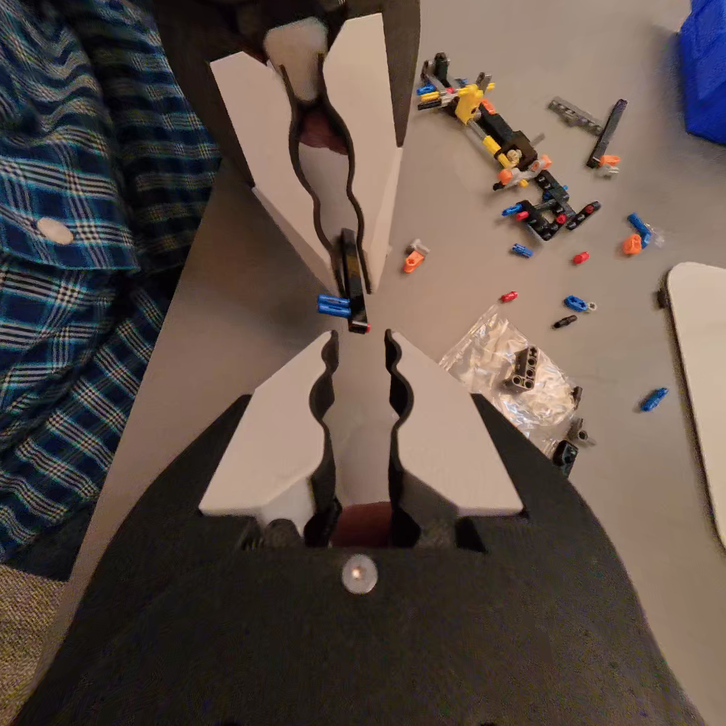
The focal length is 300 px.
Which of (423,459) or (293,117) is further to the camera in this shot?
(293,117)

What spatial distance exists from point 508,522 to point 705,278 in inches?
12.84

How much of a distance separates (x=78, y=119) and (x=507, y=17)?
0.433 meters

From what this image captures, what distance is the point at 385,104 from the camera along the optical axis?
120 mm

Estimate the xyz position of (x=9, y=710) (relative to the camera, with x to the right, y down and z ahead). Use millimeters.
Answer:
(-709, 698, 611)

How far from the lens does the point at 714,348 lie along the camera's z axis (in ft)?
0.745

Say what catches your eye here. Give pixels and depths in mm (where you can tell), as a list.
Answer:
- clear bag (506, 373)
- white board (703, 373): 219 mm
- yellow-black assembly (491, 129): 264 mm
- beam (351, 275): 161 mm
- blue pins (334, 306): 153 mm

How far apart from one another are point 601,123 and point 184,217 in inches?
14.94

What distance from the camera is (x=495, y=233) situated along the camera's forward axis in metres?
0.239

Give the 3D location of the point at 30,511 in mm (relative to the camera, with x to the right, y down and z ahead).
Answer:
(-198, 89, 182)

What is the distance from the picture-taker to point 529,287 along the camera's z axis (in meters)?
0.227

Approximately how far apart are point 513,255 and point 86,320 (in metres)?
0.275

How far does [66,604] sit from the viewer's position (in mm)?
139

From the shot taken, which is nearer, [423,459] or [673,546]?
[423,459]

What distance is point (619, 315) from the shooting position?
22.9 cm

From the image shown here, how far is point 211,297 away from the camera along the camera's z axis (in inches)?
7.61

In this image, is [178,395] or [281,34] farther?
[178,395]

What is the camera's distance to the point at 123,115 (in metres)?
0.208
